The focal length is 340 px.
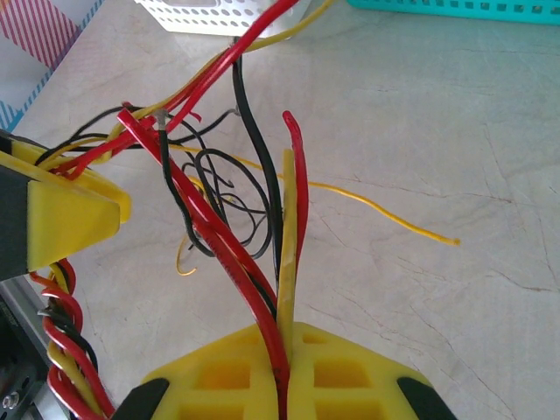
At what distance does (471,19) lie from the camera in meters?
0.26

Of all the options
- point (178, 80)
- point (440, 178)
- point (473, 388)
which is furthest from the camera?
point (178, 80)

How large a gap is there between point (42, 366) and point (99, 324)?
0.08 meters

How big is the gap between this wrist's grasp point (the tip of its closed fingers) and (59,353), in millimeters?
73

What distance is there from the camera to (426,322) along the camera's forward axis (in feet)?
0.68

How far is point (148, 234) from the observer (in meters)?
0.33

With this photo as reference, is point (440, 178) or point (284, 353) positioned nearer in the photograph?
point (284, 353)

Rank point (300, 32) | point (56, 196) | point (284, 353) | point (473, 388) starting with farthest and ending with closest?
point (300, 32)
point (473, 388)
point (56, 196)
point (284, 353)

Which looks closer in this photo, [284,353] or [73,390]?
[284,353]

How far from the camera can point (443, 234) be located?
221 millimetres

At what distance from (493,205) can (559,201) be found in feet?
0.11

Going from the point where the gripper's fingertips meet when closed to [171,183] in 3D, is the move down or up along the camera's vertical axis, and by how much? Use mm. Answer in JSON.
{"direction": "up", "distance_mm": 42}

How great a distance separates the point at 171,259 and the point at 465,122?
0.848 feet

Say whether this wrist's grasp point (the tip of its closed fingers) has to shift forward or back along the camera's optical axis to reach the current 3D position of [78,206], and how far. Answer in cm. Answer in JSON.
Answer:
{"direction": "forward", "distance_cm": 4.4}

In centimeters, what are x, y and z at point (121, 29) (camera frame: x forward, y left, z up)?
(48.8, 22.2, 26.1)

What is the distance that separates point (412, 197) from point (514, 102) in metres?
0.09

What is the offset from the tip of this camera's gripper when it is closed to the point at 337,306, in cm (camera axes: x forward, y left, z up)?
(14.0, -4.0, -3.0)

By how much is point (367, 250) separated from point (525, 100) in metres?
0.14

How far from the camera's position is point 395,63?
10.96 inches

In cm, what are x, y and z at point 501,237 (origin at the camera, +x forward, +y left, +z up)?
(20.7, -13.7, -1.6)

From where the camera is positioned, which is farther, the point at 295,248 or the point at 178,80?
the point at 178,80

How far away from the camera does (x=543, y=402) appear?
175 mm

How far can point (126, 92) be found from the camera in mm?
429

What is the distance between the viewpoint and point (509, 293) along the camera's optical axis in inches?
7.70

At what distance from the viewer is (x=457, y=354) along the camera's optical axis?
196mm

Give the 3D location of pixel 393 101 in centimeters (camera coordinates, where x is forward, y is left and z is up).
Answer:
(26.8, -9.2, 8.6)

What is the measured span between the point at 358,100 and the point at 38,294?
380 millimetres
